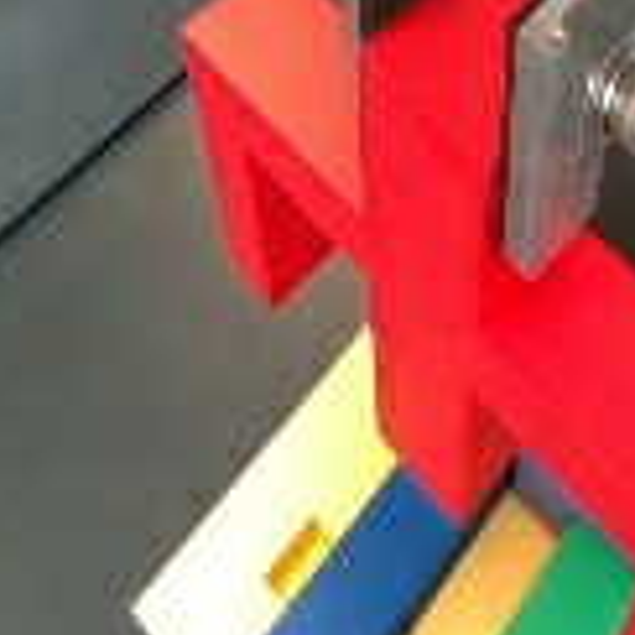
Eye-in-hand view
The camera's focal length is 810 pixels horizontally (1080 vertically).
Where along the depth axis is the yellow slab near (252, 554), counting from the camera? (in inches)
15.1 inches
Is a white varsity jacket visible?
no
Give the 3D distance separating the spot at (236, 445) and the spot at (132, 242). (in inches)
5.2 inches
